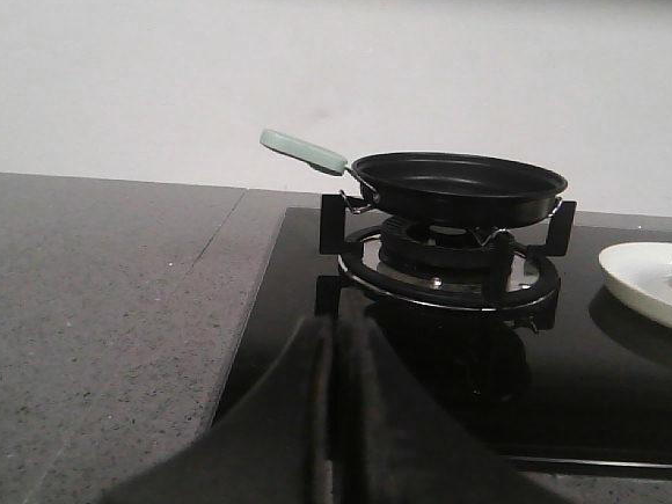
nearer of point (567,89) and point (195,292): point (195,292)
nearer of point (535,443) and point (100,131): point (535,443)
nearer of point (415,61) and point (455,462): point (455,462)
lens-to-point (491,134) distance: 72 cm
